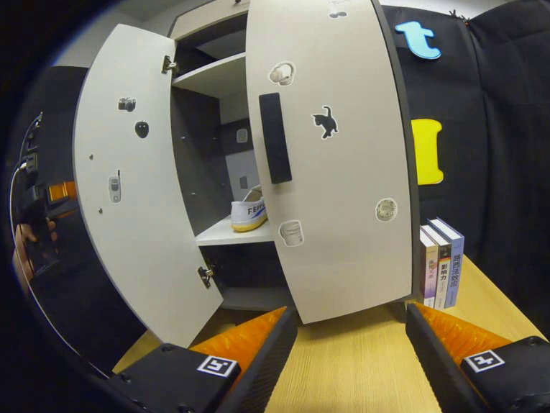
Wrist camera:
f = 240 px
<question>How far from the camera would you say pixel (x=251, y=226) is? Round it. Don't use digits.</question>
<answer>Twenty inches</answer>
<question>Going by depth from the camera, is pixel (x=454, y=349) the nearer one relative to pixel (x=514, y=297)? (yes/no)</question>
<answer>Yes</answer>
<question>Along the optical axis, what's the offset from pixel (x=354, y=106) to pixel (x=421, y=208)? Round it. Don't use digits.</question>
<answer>Seventeen inches</answer>
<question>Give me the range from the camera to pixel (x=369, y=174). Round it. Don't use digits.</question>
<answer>Fourteen inches</answer>
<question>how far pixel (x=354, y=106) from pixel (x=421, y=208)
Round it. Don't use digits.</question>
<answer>Twenty-six inches</answer>
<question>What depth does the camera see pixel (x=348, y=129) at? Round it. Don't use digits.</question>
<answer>Fourteen inches</answer>
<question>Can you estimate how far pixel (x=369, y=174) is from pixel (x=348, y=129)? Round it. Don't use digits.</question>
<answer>Four inches</answer>
